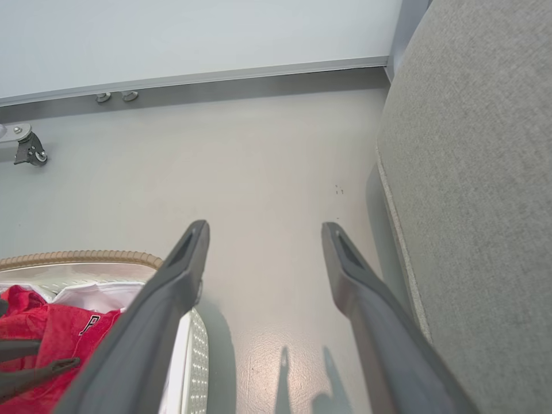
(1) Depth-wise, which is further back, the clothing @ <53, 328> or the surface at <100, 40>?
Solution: Farther: the surface at <100, 40>
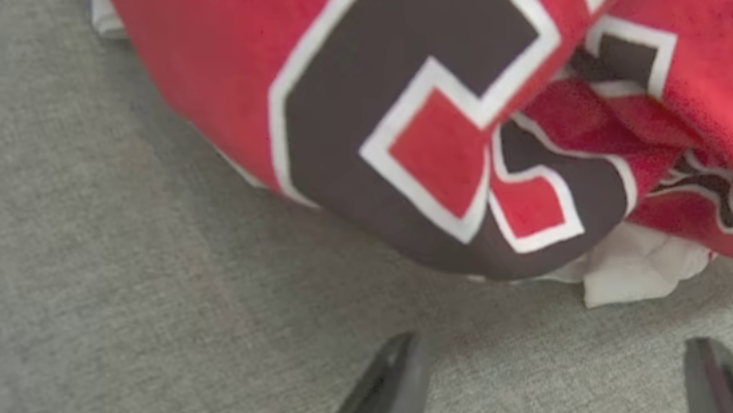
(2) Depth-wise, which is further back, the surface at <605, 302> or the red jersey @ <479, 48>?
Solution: Farther: the surface at <605, 302>
